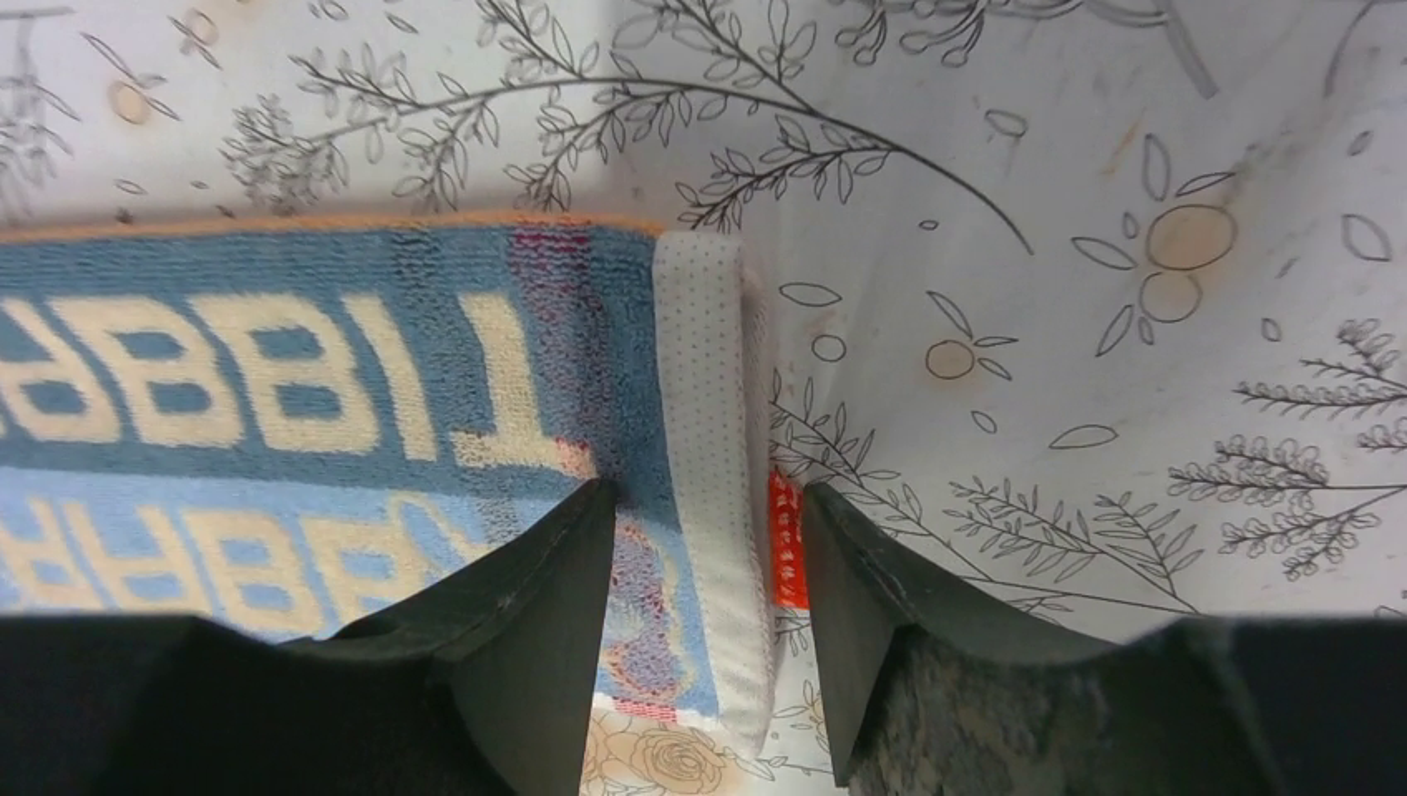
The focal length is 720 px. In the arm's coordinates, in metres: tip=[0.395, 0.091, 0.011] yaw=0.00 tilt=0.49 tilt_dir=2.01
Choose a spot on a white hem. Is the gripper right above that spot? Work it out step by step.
White hem: at (710, 465)
Where the gripper would land: (705, 490)
Offset right in the image ≈ 0.002 m
Offset up in the image ≈ 0.009 m
Image right, in the arm's axes = (cos(yaw), sin(yaw)) = (cos(0.00), sin(0.00)) = (1.000, 0.000)
Image up, in the arm's axes = (-sin(yaw), cos(yaw)) = (0.000, 1.000)
Move = offset right × image right + offset up × image up = 0.002 × (1.000, 0.000) + 0.009 × (0.000, 1.000) = (0.002, 0.009) m
New position = tip + move = (0.395, 0.091) + (0.002, 0.009) = (0.397, 0.100) m
Length of the move = √(0.002² + 0.009²) = 0.009 m
Lined up (within 0.02 m)? 0.009 < 0.02, so yes
